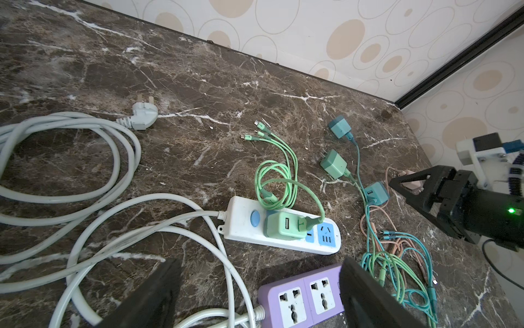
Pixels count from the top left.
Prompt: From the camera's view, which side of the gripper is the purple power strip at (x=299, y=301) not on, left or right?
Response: left

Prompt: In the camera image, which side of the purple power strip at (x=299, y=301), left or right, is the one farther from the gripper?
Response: right

